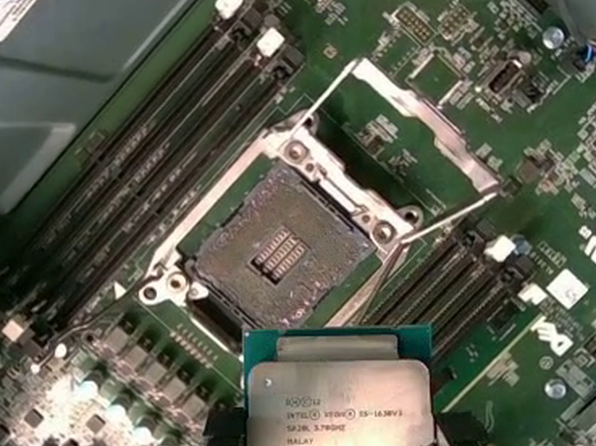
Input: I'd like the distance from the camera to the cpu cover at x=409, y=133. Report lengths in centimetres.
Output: 24.8 centimetres.
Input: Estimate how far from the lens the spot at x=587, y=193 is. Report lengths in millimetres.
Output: 250 millimetres.
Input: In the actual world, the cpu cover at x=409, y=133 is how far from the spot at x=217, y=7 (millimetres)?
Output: 87 millimetres.
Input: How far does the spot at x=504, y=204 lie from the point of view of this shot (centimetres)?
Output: 25.2 centimetres.
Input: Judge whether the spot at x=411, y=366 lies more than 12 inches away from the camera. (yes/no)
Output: No.
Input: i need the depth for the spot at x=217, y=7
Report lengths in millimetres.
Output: 227 millimetres.
